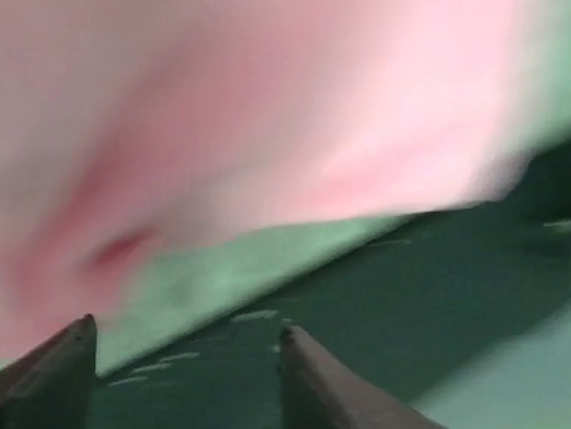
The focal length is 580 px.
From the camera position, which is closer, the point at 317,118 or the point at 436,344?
the point at 317,118

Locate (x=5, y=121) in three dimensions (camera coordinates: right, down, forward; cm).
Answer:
(-9.0, -3.0, 17.8)

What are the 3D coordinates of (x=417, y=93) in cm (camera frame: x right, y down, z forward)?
(5.9, -5.4, 27.5)

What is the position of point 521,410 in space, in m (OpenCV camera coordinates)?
(0.162, 0.136, 0.407)

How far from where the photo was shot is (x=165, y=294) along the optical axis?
22.8cm

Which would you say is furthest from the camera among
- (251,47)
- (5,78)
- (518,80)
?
(518,80)

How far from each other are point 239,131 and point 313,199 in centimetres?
4.9

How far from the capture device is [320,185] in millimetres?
257

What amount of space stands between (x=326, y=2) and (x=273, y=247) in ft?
0.329

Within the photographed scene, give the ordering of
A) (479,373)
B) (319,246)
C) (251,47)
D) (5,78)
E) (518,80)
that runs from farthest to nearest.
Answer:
(479,373) → (518,80) → (319,246) → (251,47) → (5,78)

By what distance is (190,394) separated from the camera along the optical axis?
0.245m

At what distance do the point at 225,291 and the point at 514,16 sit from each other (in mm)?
191

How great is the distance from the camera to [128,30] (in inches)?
7.63

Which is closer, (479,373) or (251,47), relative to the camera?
(251,47)

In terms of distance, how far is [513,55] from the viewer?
0.304m

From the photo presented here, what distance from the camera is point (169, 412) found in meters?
0.241

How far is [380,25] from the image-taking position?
0.832 feet

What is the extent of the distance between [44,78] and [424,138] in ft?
0.579

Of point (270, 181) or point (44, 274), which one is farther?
point (270, 181)

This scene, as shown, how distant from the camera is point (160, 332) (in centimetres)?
23.1

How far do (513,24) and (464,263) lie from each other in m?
0.121

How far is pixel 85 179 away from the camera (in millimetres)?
197

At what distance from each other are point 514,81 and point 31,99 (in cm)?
23.6
